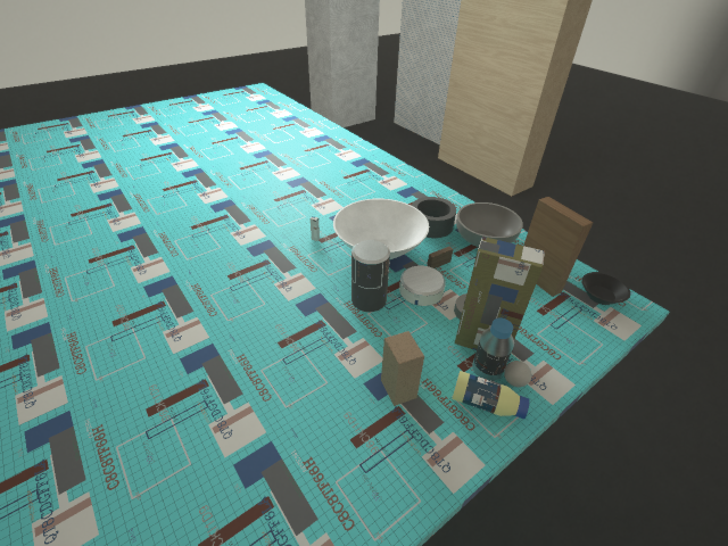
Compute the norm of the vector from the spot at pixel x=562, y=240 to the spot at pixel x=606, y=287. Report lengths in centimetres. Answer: 16.8
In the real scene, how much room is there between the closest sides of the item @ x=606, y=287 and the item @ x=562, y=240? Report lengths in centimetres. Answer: 3.1
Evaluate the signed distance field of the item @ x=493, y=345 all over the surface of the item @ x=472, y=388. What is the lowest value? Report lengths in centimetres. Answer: 2.1
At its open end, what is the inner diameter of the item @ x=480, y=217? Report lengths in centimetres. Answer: 13.1
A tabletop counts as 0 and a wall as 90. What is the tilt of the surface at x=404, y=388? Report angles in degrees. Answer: 90
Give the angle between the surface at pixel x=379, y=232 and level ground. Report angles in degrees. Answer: 42
